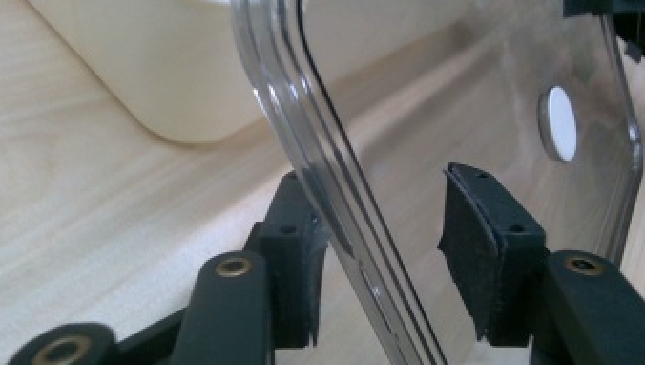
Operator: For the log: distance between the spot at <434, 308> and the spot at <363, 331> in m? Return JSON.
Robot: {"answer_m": 0.035}
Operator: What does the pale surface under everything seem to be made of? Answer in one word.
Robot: Wood
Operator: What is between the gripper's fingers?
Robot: The edge of a clear plastic object
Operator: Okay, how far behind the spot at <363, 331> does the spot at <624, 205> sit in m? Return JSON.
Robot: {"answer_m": 0.113}
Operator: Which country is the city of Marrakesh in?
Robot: Marrakesh is in Morocco.
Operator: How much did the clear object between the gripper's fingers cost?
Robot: The photo doesn't show what it cost, so I can't tell.
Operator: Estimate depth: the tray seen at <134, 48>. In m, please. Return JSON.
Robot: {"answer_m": 0.140}
